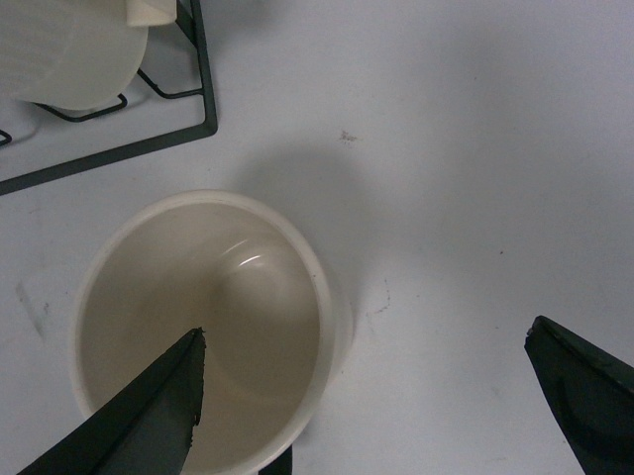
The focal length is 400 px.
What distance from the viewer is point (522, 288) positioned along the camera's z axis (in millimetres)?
191

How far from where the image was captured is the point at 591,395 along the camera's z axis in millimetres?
79

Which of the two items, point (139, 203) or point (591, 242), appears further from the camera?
point (139, 203)

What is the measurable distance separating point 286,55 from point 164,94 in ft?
0.254

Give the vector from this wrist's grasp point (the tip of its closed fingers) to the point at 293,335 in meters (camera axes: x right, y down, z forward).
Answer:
(-0.020, 0.027, 0.108)

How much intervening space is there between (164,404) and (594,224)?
20.4 cm

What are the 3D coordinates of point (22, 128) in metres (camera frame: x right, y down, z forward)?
(-0.200, -0.077, 0.264)

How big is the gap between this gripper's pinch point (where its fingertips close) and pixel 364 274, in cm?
10.8

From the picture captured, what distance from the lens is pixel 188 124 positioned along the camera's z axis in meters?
0.240

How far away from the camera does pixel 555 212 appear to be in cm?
19.5

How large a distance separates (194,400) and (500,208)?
17.2 centimetres

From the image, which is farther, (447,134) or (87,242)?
(87,242)

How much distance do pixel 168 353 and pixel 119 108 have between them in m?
0.210

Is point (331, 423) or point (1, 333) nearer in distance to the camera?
point (331, 423)

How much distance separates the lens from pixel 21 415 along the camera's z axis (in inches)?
9.22

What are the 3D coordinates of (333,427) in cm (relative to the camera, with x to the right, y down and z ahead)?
(0.8, 9.3, 19.7)

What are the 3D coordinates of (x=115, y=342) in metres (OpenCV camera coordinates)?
(-0.079, 0.039, 0.153)

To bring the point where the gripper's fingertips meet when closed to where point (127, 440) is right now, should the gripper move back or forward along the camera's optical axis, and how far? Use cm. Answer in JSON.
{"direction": "back", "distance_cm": 3.5}

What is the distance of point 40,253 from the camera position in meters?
0.252

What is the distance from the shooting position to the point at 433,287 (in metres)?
0.199

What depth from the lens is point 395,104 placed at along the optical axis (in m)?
0.221

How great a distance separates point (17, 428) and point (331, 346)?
226mm

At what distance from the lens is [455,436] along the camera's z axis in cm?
18.5

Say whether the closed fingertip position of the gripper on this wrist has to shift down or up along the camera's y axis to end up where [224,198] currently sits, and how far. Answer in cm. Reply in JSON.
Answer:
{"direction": "up", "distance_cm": 3.8}

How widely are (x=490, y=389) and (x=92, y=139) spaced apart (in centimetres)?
27.4
